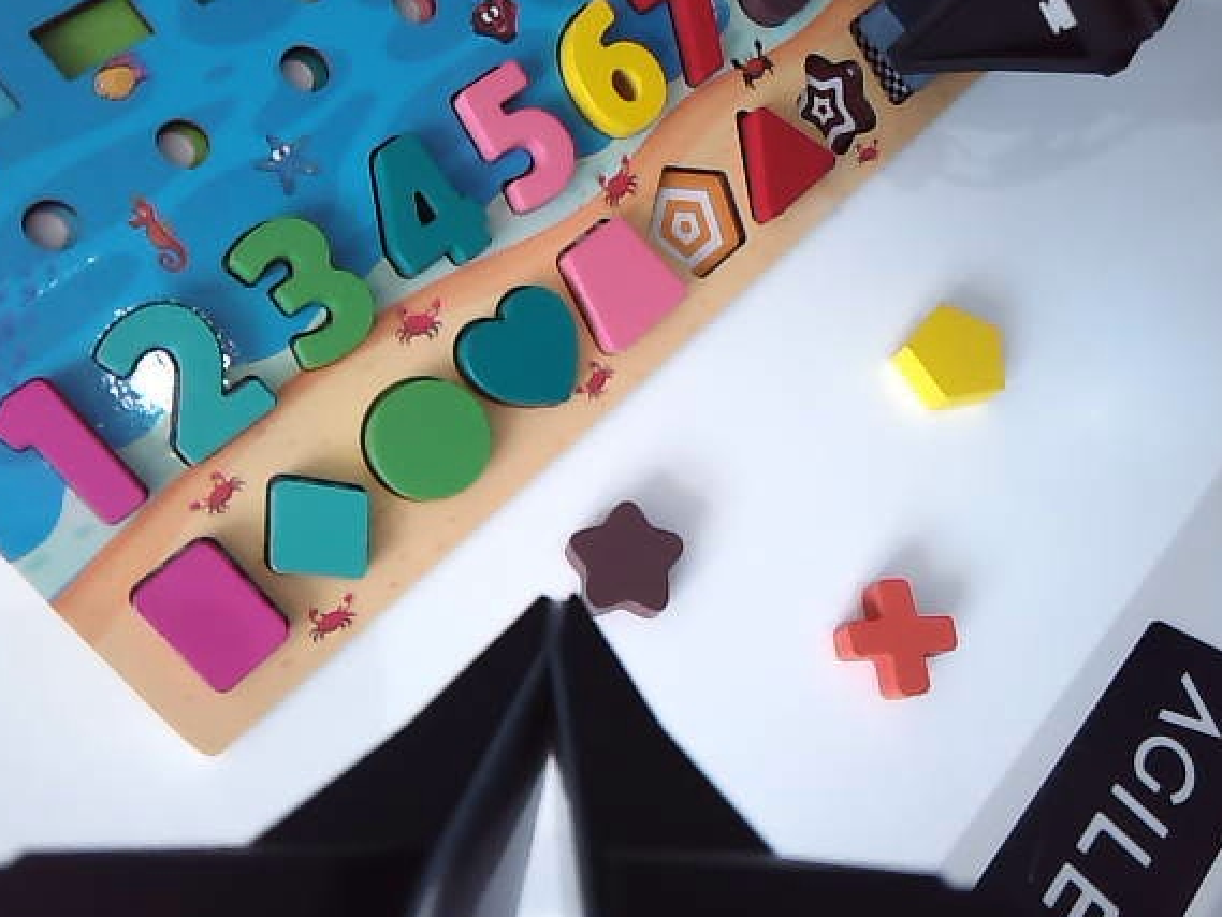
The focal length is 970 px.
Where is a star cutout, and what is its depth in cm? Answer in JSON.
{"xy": [623, 557], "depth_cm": 27.6}
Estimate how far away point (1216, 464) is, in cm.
34.3
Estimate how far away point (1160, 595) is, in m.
0.32
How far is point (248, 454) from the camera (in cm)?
25.0
